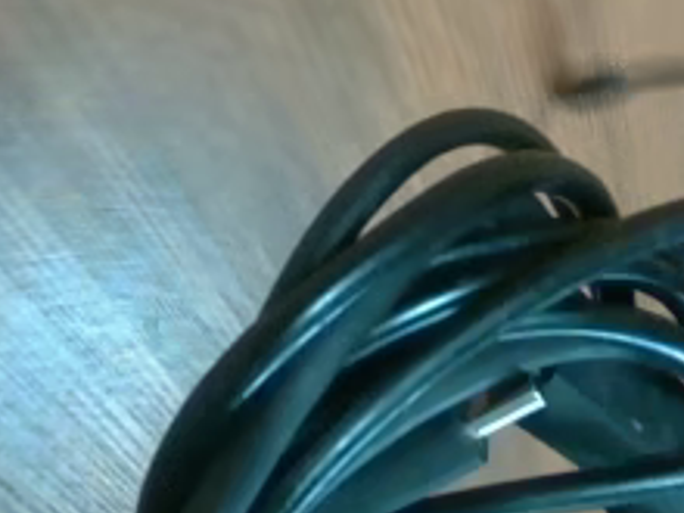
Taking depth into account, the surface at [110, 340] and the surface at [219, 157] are 1.8 in apart.
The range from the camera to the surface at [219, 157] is 8.0 in.
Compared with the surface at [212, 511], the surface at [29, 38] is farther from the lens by 3.3 in.
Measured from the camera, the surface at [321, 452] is 3.4 in away.
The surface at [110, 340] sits 8.2 in from the camera.
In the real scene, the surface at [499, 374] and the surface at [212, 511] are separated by 1.2 in, point to point.
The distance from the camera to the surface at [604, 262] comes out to 3.9 in.
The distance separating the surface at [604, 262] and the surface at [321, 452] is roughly 1.3 in.
